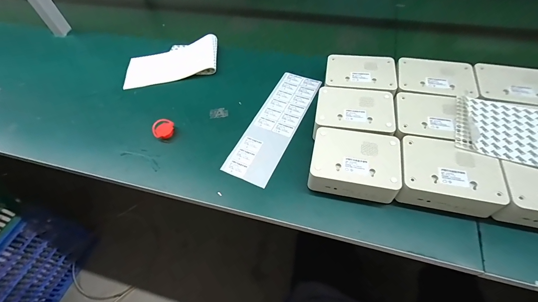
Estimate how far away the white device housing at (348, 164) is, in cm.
44.8
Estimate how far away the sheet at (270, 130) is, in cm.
55.0
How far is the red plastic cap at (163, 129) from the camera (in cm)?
54.8
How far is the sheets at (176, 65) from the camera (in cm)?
67.5
